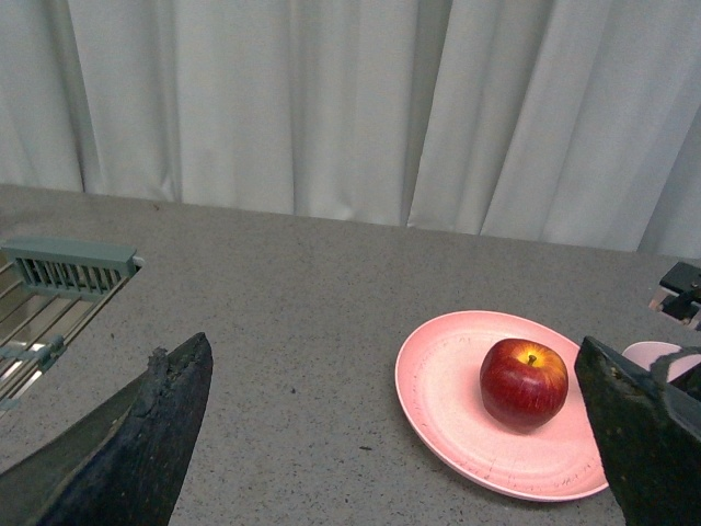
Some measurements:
The real-world distance between the surface at <438, 109> and the surface at <346, 281> is approximately 28.6 cm.
From where the picture was taken, the surface at <517, 42> is about 59.5 cm away.
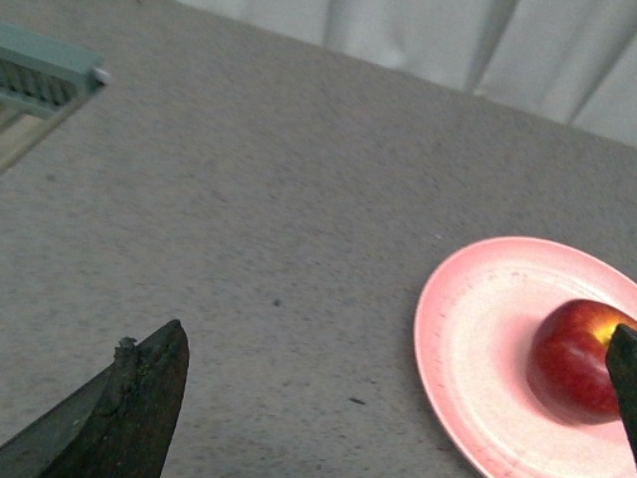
The real-world distance between the surface at <384, 301> and the surface at <214, 272> is approximately 13.4 cm.
From where the picture was taken, the surface at <384, 301> is about 39.3 cm away.
